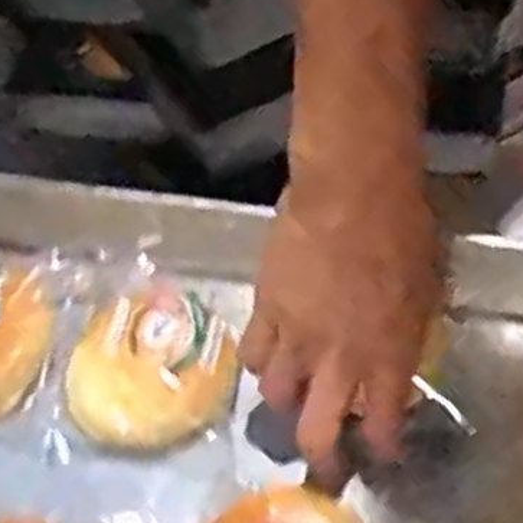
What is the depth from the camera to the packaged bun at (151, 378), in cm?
54.8
